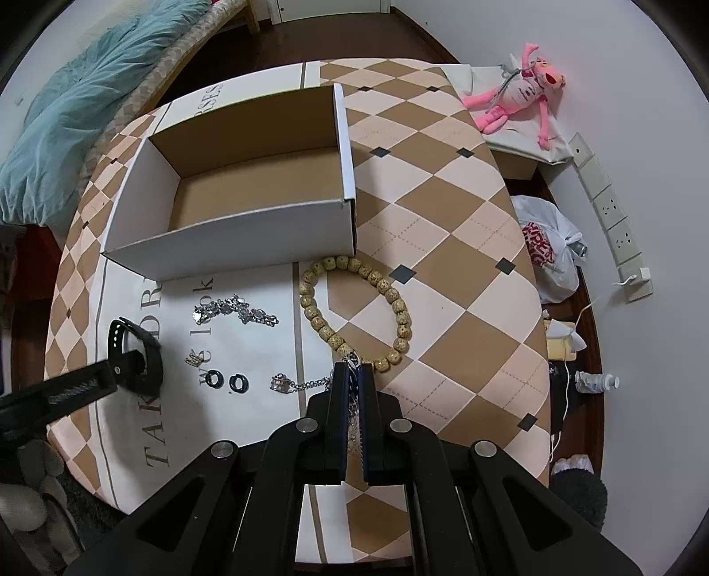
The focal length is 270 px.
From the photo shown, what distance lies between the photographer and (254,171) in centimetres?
21.8

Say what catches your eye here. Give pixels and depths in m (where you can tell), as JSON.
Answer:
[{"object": "silver chain", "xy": [306, 383]}, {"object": "crystal bracelet", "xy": [236, 307]}, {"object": "watch", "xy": [150, 349], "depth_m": 0.168}, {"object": "open white box", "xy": [231, 239], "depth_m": 0.150}, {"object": "wooden bead bracelet", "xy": [330, 264]}, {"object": "plastic bag", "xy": [550, 247], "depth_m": 0.465}]

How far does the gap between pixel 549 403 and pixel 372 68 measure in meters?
0.42

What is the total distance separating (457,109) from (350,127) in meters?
0.13

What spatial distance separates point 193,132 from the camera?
0.17 metres

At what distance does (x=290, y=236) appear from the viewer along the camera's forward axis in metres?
0.16

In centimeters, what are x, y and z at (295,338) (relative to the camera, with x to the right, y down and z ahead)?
(-3.9, 2.5, 18.2)

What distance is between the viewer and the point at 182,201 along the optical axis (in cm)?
21.5

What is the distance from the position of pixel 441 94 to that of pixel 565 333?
555 mm

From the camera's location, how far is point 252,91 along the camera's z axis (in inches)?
10.36

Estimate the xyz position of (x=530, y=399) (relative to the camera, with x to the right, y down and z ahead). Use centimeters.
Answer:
(13.2, 7.3, 16.2)

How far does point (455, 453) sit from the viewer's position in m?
0.07

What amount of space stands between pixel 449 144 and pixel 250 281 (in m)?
0.22

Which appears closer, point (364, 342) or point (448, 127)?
point (364, 342)

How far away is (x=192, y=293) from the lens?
0.632 ft

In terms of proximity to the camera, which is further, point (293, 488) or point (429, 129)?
point (429, 129)

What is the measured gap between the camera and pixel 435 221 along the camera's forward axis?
20.0 cm
